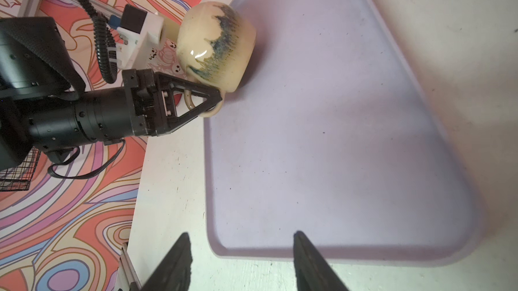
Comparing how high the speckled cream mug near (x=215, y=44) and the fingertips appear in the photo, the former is higher.
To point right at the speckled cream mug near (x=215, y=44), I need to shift 23 mm to the left and 71 mm up.
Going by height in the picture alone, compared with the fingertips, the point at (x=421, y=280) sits lower.
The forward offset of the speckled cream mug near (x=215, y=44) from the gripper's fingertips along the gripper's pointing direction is 176 mm.
